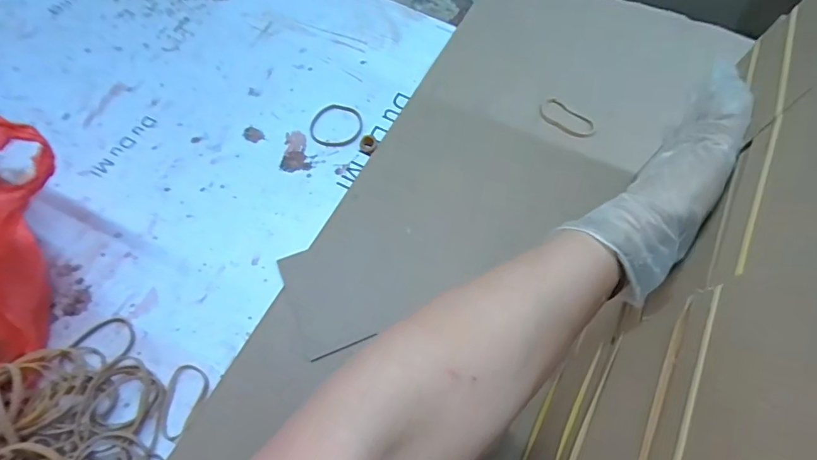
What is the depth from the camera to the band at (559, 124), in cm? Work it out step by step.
Edges: (541, 104), (592, 135)
Physical size across the line of sight ≈ 7.3 cm
Size in pixels = √((592 − 541)² + (135 − 104)²) = 60 px
Focal length ≈ 450 px
Depth = focal length × physical size ÷ size in pixels = 450 × 7.3 ÷ 60 = 54.8 cm
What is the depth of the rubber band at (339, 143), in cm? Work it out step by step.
Edges: (309, 126), (363, 126)
Physical size across the line of sight ≈ 6.3 cm
Size in pixels = 363 − 309 = 54 px
Depth = focal length × physical size ÷ size in pixels = 450 × 6.3 ÷ 54 = 52.5 cm
